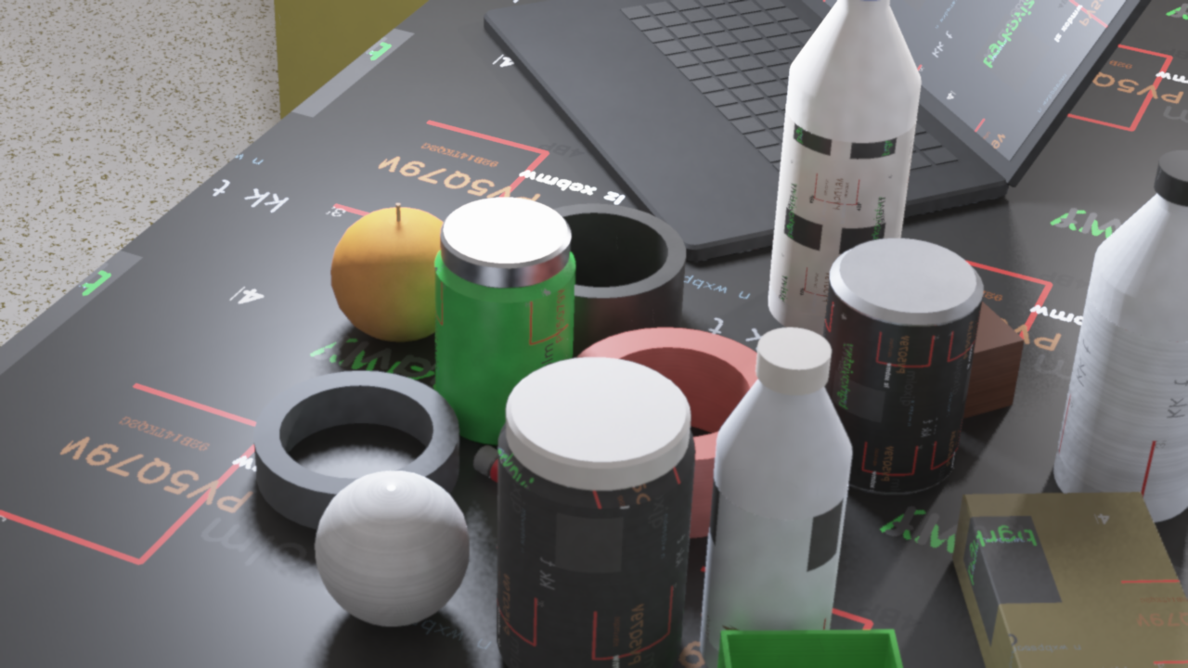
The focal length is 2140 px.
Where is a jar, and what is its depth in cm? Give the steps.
Position in the image: (499, 306)
Opposite edges: (435, 322), (573, 322)
Size in pixels = 573 - 435 = 138 px
Physical size ~ 6.8 cm
Depth = focal length * physical size / size in pixels = 2140 * 6.8 / 138 = 105.4 cm
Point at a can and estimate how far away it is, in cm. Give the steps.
Position in the image: (901, 359)
Opposite edges: (881, 493), (911, 239)
Size in pixels = sqrt((911 - 881)**2 + (493 - 239)**2) = 256 px
Physical size ~ 12.7 cm
Depth = focal length * physical size / size in pixels = 2140 * 12.7 / 256 = 106.2 cm
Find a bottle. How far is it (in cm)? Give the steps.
Position in the image: (777, 498)
Opposite edges: (711, 494), (845, 506)
Size in pixels = sqrt((845 - 711)**2 + (506 - 494)**2) = 135 px
Physical size ~ 5.6 cm
Depth = focal length * physical size / size in pixels = 2140 * 5.6 / 135 = 88.8 cm
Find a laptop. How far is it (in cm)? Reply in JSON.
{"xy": [725, 86], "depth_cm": 139.3}
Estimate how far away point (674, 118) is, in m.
1.356
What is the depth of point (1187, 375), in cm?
100.5
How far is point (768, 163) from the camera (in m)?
1.312
